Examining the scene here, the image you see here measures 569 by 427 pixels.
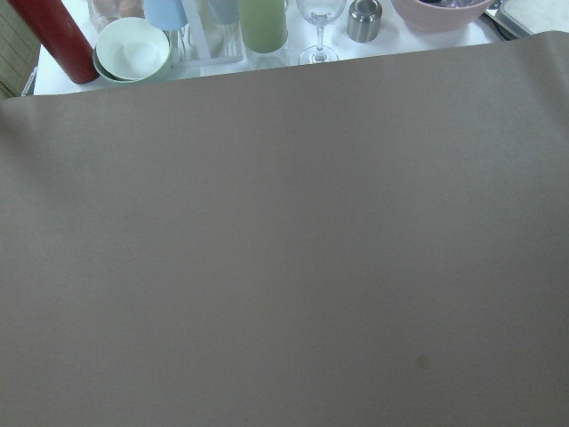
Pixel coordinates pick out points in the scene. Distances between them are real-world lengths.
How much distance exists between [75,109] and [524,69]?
645 millimetres

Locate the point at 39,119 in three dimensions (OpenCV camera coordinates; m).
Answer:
(-0.355, -0.139, 0.597)

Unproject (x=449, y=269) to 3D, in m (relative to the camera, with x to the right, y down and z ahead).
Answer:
(0.195, 0.063, 0.490)

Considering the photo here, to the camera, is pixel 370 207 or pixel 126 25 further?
pixel 126 25

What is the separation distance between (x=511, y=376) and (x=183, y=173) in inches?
18.07

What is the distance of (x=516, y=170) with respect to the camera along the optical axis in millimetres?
529

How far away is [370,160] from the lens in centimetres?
54.6

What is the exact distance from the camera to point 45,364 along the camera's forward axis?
1.563 ft

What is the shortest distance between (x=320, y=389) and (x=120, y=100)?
1.560 ft

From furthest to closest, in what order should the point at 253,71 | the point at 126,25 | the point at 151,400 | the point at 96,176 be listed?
the point at 126,25, the point at 253,71, the point at 96,176, the point at 151,400

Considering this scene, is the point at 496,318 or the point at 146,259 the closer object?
the point at 496,318

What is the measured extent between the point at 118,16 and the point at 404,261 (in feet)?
2.043

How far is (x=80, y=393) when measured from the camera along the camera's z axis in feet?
1.520

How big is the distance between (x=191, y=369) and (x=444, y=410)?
0.910 ft

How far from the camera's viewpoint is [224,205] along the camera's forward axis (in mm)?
535

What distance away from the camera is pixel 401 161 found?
54.3 centimetres

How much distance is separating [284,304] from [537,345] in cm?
28.3

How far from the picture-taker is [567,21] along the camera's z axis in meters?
0.690

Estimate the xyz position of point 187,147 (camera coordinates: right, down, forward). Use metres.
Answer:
(-0.134, -0.094, 0.568)

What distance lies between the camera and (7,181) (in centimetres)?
56.5

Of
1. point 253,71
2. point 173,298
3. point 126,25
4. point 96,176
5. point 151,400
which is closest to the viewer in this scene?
point 151,400

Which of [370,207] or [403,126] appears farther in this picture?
[403,126]

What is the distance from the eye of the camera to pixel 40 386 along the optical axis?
46.8 centimetres
